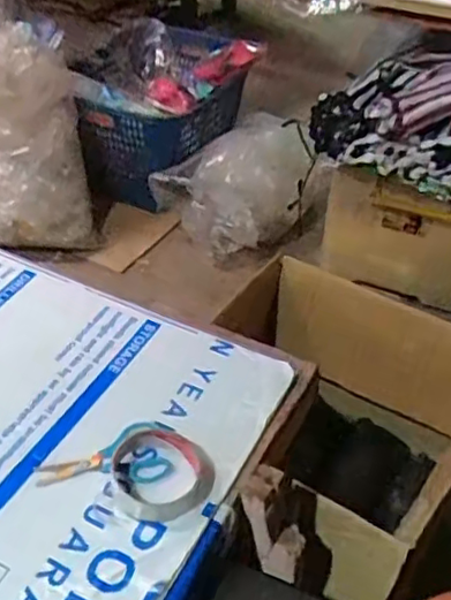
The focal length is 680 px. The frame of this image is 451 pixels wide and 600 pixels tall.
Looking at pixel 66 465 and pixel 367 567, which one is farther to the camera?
pixel 367 567

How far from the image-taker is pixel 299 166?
1.481 m

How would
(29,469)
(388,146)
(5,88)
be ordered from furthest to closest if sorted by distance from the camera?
1. (5,88)
2. (388,146)
3. (29,469)

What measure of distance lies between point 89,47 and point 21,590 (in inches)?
57.41

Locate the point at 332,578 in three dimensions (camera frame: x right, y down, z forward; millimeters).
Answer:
(113, 296, 738)

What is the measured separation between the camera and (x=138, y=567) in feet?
1.841

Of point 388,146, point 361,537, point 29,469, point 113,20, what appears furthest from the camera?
point 113,20

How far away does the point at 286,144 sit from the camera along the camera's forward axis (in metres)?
1.481

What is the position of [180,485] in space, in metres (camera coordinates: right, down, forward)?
(-0.041, 0.167, 0.616)

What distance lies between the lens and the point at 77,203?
155.8cm

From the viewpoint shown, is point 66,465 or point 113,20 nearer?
point 66,465

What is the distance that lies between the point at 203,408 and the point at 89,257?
0.942m

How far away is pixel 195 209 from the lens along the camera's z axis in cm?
153.4

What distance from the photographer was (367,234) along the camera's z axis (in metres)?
1.449

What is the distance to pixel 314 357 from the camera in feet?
3.394

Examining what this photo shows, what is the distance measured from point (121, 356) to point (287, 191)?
32.97 inches

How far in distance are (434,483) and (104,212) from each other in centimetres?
102.8

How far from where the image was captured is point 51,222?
1518 mm

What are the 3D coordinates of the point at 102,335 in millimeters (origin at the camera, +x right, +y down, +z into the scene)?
(-139, 40, 761)

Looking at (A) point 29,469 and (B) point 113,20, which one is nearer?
(A) point 29,469

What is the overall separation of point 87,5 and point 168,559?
252.9cm

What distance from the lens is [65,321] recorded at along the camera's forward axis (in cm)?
77.5

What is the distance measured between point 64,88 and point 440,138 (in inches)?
31.69
